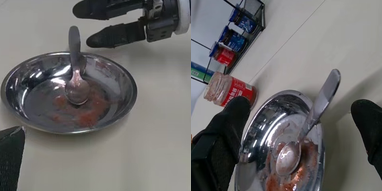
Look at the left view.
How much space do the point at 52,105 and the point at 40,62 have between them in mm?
58

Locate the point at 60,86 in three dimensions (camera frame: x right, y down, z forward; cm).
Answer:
(-4.0, -1.0, 30.5)

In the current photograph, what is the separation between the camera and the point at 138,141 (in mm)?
251

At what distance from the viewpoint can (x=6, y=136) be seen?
85 mm

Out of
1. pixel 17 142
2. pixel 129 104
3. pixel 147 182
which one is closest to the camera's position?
pixel 17 142

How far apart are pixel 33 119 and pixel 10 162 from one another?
18.1 cm

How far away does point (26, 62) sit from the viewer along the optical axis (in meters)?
0.303

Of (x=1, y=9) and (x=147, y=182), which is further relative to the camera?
(x=1, y=9)

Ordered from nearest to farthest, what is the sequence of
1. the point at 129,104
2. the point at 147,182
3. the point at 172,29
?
the point at 147,182, the point at 129,104, the point at 172,29

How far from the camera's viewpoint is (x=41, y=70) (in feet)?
1.012

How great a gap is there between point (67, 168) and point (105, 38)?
0.598ft

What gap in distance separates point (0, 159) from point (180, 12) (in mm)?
264

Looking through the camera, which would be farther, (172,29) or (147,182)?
(172,29)

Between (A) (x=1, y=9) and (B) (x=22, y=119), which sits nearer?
(B) (x=22, y=119)

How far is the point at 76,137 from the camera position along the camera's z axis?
9.87 inches

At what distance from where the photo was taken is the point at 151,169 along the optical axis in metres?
0.226

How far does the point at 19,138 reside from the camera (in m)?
0.096

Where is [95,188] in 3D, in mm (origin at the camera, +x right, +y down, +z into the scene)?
(0, 74, 209)

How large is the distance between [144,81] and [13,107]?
162 mm

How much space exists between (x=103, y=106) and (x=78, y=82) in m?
0.038

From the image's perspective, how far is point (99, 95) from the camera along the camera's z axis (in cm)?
29.5

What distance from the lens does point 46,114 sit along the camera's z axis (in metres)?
0.275

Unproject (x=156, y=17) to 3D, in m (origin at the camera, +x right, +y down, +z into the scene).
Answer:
(0.067, -0.085, 0.296)
